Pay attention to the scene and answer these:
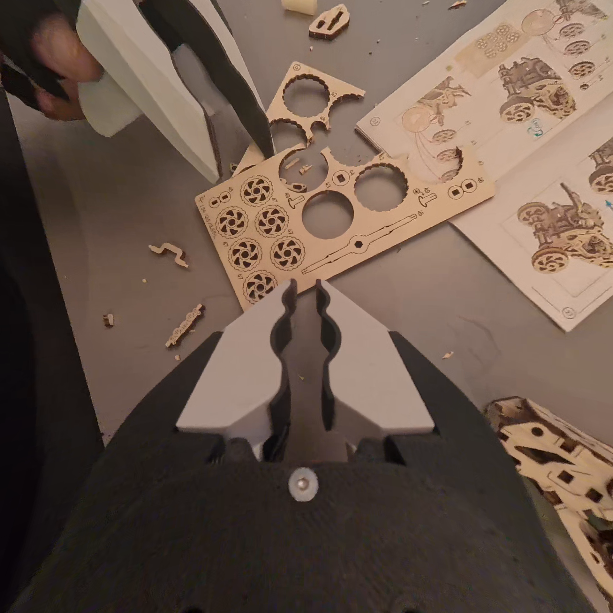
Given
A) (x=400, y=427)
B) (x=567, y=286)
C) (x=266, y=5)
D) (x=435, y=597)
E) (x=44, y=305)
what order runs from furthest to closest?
(x=266, y=5), (x=44, y=305), (x=567, y=286), (x=400, y=427), (x=435, y=597)

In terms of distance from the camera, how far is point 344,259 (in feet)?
0.519

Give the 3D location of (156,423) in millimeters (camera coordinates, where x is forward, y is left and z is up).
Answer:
(64, 37, -29)

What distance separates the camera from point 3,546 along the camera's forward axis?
14.3cm

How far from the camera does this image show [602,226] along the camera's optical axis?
13.3cm

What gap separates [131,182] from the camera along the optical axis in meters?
0.187

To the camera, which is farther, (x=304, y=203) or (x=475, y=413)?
(x=304, y=203)

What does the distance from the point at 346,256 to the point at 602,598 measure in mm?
201

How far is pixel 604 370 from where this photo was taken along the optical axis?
13.3 cm

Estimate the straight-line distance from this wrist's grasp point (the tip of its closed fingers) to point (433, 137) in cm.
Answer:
11.7

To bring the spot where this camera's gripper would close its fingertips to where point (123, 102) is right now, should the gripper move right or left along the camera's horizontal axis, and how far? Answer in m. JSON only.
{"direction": "left", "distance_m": 0.083}

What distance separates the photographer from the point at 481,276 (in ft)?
0.488

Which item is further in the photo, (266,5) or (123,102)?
(266,5)

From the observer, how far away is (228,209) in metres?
0.169

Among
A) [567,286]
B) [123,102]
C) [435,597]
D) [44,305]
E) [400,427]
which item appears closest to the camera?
[435,597]

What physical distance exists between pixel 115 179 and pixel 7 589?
0.840 ft

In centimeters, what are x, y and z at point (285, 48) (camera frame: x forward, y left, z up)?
(19.5, 1.6, 19.5)

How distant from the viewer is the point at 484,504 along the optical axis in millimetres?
50

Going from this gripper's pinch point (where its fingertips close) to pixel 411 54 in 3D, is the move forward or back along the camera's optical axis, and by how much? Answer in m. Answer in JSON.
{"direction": "forward", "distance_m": 0.029}

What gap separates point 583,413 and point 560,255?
8.3 centimetres

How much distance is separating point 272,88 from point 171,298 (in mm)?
168

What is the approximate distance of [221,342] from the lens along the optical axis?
0.089 m

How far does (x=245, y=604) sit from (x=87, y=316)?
19.5 cm

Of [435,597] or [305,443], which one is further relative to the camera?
[305,443]

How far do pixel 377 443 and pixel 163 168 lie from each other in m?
0.219

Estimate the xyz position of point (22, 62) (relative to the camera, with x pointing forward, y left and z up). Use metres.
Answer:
(0.114, 0.126, 0.108)

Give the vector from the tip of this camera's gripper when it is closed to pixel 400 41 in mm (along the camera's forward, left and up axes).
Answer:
(32, -67, 175)
